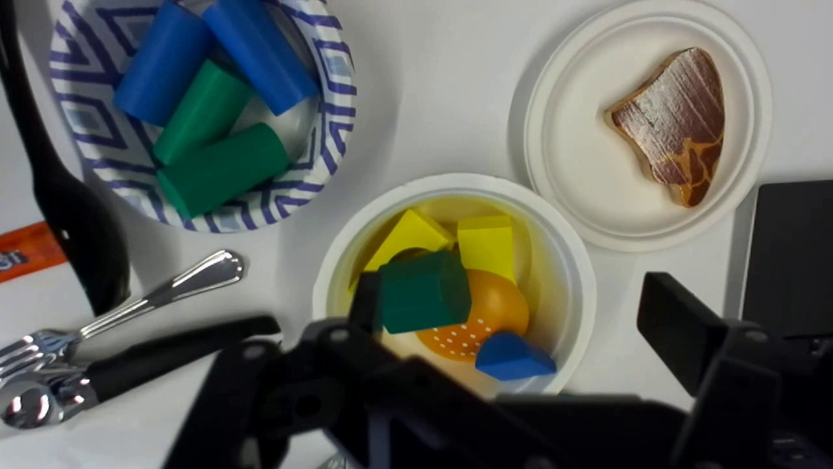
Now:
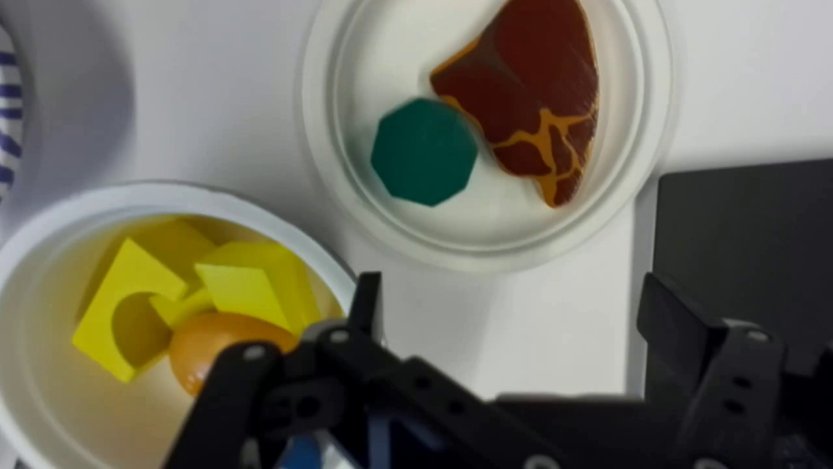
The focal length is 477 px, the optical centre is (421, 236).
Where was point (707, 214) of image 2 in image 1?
[790, 214]
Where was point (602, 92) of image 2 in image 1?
[726, 126]
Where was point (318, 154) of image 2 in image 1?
[528, 164]
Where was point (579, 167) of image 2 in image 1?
[708, 178]
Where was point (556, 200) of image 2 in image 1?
[690, 202]
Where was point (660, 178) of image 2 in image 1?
[759, 187]
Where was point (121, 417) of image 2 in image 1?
hidden
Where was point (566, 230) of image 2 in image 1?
[693, 223]
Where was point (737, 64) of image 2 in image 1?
[813, 109]
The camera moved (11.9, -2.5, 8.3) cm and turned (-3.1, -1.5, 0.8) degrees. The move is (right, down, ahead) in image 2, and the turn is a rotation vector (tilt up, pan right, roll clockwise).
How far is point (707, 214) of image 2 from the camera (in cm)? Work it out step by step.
Same point in image 1: (790, 214)
Lens distortion: small
With the camera's turn undone = (790, 214) rotated by (3.1, 1.5, -0.8) degrees = (812, 182)
Shift in x = 812 - 707 = 105 px
Pixels from centre = 812 - 421 = 391 px
Depth = (focal length * move right - pixels from centre * move ahead) / shift = (477 * 11.9 - 391 * 8.3) / 105 = (5676.3 - 3245.3) / 105 = 2431 / 105 = 23.2 cm
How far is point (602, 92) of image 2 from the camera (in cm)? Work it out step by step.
Same point in image 1: (726, 126)
Lens distortion: small
With the camera's turn undone = (726, 126) rotated by (3.1, 1.5, -0.8) degrees = (747, 92)
Shift in x = 747 - 602 = 145 px
Pixels from centre = 747 - 421 = 326 px
Depth = (focal length * move right - pixels from centre * move ahead) / shift = (477 * 11.9 - 326 * 8.3) / 145 = (5676.3 - 2705.8) / 145 = 2970.5 / 145 = 20.5 cm
